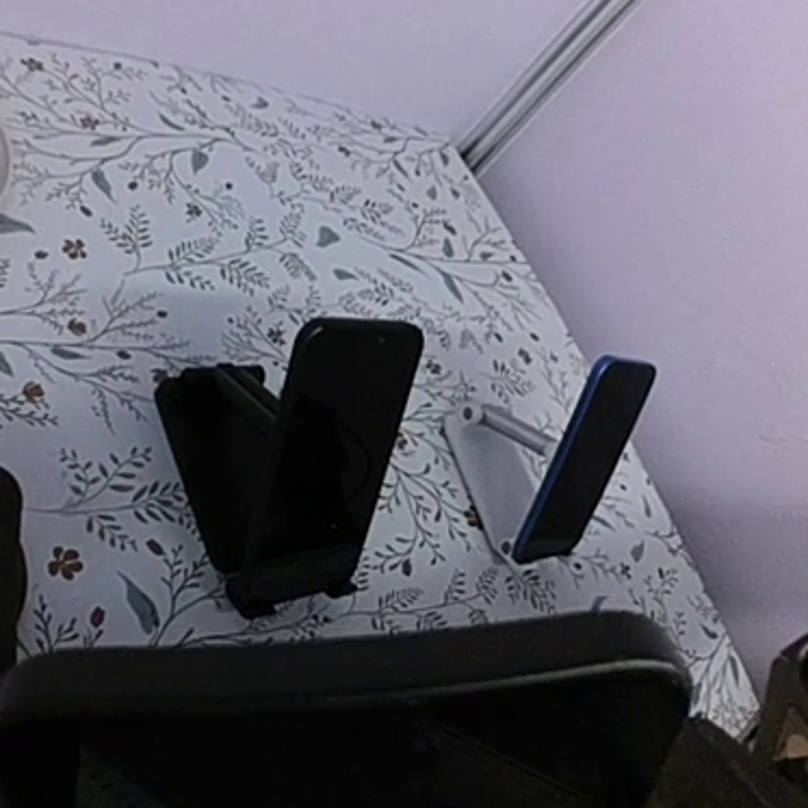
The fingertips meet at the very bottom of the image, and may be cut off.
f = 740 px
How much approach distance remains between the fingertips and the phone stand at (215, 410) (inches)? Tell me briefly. 11.9 inches forward.
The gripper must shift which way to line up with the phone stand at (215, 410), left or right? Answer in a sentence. For the phone stand at (215, 410), it's left.
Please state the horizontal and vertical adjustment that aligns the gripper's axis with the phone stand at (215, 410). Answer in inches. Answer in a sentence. Shift 3.4 inches left and 3.8 inches down.
